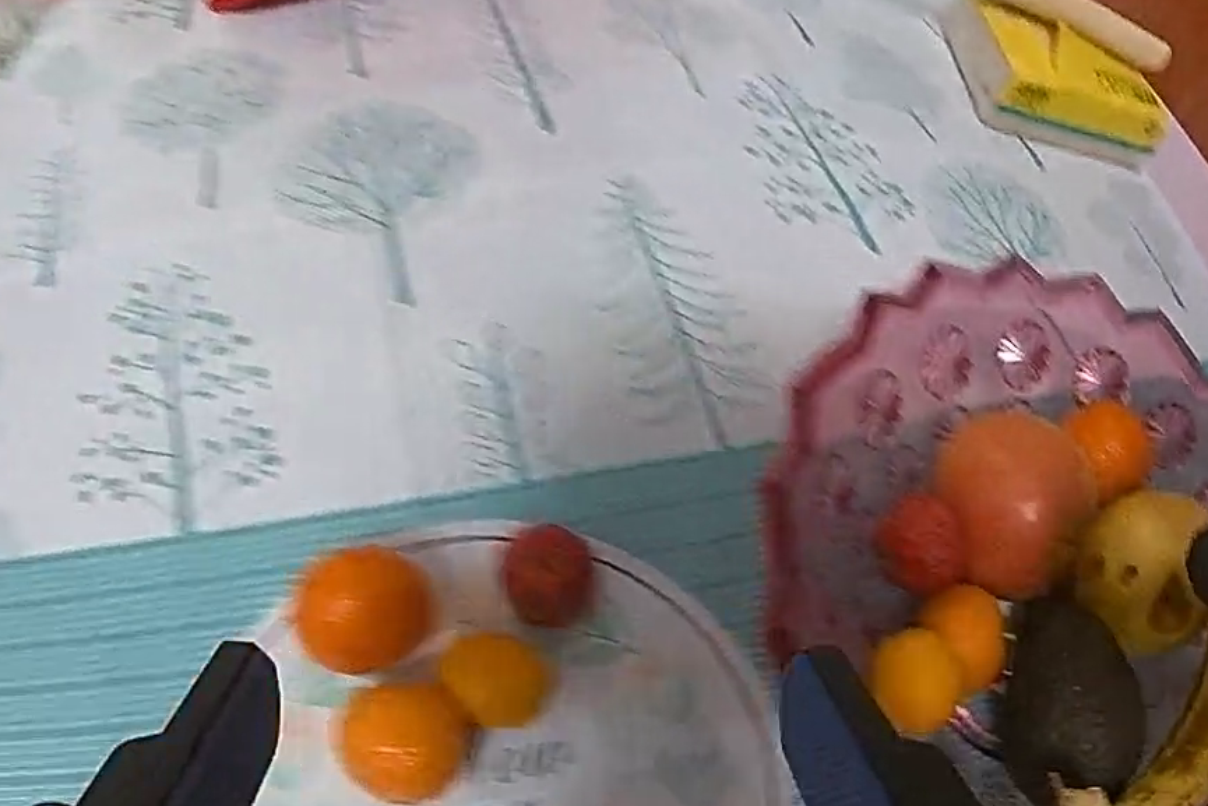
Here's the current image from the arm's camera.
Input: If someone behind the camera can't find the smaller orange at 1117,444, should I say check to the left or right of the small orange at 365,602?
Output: right
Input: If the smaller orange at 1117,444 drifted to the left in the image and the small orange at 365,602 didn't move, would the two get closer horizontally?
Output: yes
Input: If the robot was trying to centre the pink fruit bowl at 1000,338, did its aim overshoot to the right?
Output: no
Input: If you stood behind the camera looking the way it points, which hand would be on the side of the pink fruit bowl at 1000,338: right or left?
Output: right
